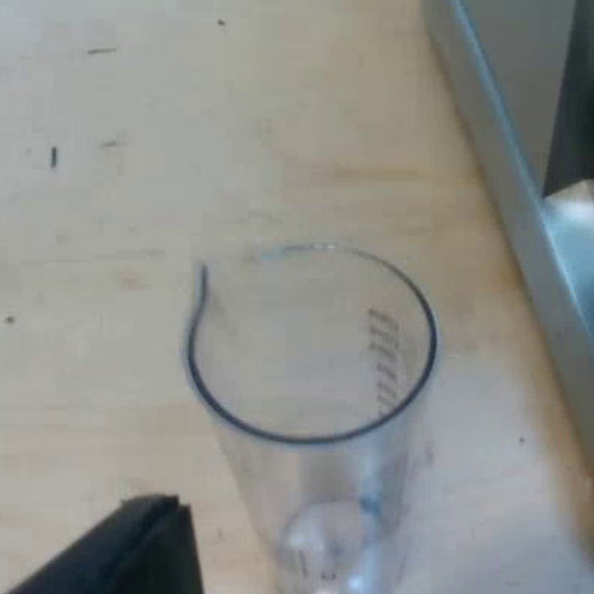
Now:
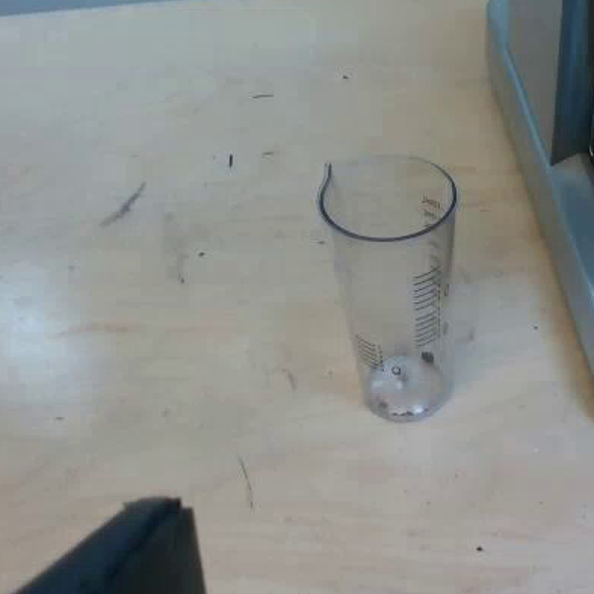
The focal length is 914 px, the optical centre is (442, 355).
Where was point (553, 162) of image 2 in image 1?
[547, 193]
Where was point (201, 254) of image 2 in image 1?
[10, 320]
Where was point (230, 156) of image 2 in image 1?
[53, 149]
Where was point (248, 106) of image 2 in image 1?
[80, 66]
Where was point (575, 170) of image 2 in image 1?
[580, 208]
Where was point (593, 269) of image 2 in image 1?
out of view
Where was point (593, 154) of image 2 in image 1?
out of view
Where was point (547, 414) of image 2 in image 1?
out of view
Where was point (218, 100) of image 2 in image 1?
[35, 56]
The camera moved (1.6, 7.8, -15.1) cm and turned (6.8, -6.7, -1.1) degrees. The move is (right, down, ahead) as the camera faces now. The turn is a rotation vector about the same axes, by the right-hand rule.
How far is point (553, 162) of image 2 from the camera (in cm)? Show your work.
In image 1: (547, 193)
Lens distortion: small
With the camera's turn undone = (547, 193) rotated by (-6.8, 6.7, 1.1) degrees = (657, 304)
Disparity in y = 304 - 162 = 142 px
Pixels from centre = 304 - 355 = -51 px
Depth = (focal length * move down - pixels from centre * move ahead) / disparity = (914 * 7.8 - (-51) * (-15.1)) / 142 = (7129.2 - 770.1) / 142 = 6359.1 / 142 = 44.8 cm
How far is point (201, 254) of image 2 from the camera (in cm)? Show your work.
In image 1: (10, 320)
Lens distortion: small
With the camera's turn undone = (10, 320) rotated by (-6.8, 6.7, 1.1) degrees = (134, 421)
Disparity in y = 421 - 254 = 167 px
Pixels from centre = 421 - 355 = 66 px
Depth = (focal length * move down - pixels from centre * move ahead) / disparity = (914 * 7.8 - 66 * (-15.1)) / 167 = (7129.2 - (-996.6)) / 167 = 8125.8 / 167 = 48.7 cm
